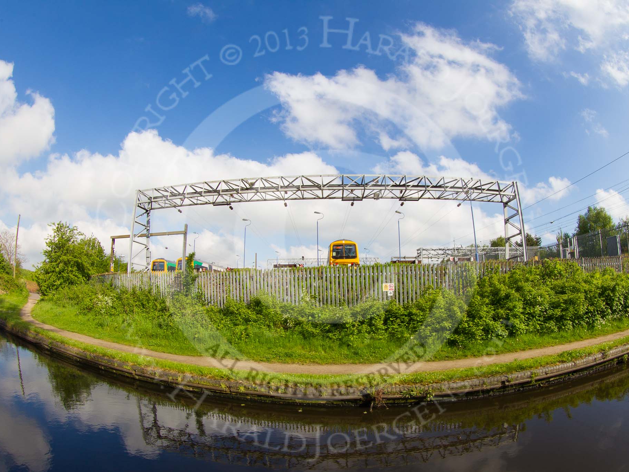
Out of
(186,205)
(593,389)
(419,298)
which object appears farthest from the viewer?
(186,205)

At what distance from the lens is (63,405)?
823cm

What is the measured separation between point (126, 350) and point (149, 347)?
68 cm

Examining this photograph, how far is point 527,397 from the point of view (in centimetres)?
795

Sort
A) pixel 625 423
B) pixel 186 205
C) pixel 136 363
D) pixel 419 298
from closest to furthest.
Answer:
pixel 625 423, pixel 136 363, pixel 419 298, pixel 186 205

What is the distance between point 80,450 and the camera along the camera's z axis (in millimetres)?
6125

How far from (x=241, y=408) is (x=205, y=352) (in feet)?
13.0

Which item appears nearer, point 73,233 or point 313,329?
point 313,329

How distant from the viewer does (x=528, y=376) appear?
8401mm

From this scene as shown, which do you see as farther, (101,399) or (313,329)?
(313,329)

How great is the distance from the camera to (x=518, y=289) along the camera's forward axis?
40.0ft

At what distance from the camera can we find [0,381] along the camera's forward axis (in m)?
10.2

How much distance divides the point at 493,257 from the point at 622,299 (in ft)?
86.1

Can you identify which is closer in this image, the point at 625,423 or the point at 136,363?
the point at 625,423

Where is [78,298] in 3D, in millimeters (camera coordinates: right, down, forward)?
(-13949, 3742, 21585)

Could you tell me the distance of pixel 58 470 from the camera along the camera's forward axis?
5452 mm

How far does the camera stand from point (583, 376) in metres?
9.10

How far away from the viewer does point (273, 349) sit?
429 inches

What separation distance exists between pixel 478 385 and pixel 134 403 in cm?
782

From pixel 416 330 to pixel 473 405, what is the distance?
3255mm

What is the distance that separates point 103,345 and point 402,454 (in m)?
11.6

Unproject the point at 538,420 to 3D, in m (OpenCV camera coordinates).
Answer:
(4.22, 3.48, 6.79)

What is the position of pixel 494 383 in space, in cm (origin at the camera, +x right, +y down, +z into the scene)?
(404, 332, 811)
